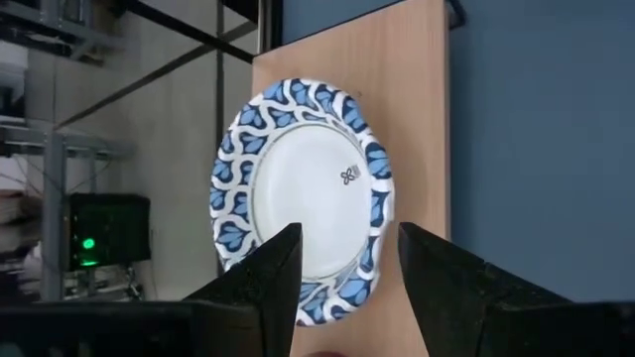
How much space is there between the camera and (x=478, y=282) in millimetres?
66

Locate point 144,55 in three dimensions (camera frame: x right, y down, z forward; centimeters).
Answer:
(-111.8, -80.4, 202.2)

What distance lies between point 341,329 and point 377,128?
16.9 centimetres

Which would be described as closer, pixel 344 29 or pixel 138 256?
pixel 344 29

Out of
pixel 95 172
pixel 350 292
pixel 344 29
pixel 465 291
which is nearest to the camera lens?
pixel 465 291

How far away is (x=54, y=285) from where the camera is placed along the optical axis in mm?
1544

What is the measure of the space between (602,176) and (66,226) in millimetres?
2030

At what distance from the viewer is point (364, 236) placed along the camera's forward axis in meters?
0.230

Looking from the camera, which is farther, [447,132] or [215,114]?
[215,114]

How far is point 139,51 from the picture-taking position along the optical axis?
6.764 feet

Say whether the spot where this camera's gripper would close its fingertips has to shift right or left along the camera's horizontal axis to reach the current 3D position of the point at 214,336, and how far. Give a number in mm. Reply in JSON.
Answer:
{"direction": "left", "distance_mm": 23}

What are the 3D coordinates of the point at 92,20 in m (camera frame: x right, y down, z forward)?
(-1.513, -1.072, 2.109)

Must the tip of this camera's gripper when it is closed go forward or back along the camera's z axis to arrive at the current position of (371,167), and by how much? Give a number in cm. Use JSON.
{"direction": "forward", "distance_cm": 8.4}

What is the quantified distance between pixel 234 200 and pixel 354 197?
11.6cm

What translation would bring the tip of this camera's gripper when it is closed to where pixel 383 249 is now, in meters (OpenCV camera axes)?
(0.039, 0.033, 0.139)

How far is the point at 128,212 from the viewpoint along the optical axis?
1779mm

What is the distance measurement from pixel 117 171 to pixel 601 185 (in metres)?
2.532

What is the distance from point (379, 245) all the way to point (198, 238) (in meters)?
1.538

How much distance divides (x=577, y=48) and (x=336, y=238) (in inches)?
8.27

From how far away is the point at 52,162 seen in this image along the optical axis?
165.2 cm

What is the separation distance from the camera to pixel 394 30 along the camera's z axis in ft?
0.830

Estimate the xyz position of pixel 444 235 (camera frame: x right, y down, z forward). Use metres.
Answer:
(0.085, 0.037, 0.220)

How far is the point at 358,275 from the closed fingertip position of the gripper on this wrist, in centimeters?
9.0

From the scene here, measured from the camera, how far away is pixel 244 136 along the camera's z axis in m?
0.284

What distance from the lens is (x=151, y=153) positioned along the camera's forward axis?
1.922 meters

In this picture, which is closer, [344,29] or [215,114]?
[344,29]

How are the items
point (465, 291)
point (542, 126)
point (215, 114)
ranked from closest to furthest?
point (465, 291)
point (542, 126)
point (215, 114)
